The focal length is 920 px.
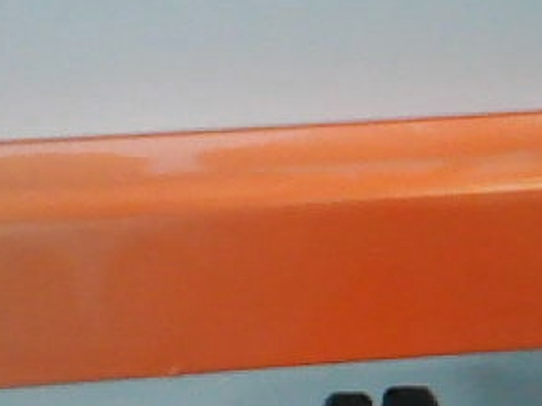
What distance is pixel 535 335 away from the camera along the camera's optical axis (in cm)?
11.5

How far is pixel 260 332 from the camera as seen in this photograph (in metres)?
0.116

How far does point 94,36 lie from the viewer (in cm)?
13.3

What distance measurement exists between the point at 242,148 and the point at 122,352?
34 mm

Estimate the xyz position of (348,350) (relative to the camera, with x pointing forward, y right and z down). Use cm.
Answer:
(11.6, 1.0, 1.9)

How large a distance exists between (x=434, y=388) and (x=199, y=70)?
6.9cm

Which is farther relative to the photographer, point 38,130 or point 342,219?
point 38,130

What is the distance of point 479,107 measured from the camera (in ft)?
0.451

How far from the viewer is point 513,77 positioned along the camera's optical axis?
13.5 centimetres

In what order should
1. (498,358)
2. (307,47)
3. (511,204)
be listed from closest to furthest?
(511,204), (307,47), (498,358)

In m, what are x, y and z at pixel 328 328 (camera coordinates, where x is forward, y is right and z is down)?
(0.115, 0.007, 0.016)

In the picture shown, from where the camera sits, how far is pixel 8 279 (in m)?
0.116

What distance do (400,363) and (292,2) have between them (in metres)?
0.062

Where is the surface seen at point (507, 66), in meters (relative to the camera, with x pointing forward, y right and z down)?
(0.134, 0.035, -0.020)

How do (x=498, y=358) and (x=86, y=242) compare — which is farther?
(x=498, y=358)

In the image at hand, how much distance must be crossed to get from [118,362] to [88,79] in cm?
4.3

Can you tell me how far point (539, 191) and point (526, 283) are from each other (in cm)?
1.2

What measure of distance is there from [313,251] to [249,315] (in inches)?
0.45

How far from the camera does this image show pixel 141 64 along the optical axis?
0.443ft

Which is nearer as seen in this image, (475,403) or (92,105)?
(92,105)

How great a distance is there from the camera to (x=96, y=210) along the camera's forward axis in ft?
0.382

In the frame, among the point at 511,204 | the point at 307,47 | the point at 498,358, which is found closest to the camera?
the point at 511,204

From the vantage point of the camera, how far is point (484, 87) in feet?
0.445
